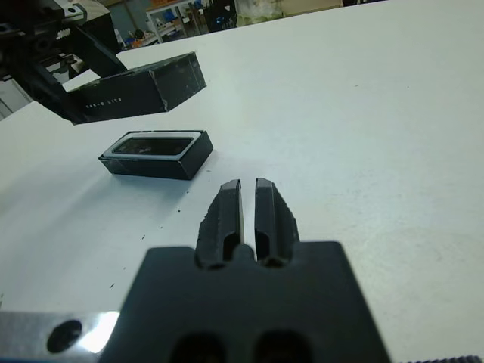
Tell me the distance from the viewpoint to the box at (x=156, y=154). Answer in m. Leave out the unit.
0.204
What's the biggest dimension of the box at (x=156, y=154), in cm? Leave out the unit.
11.0
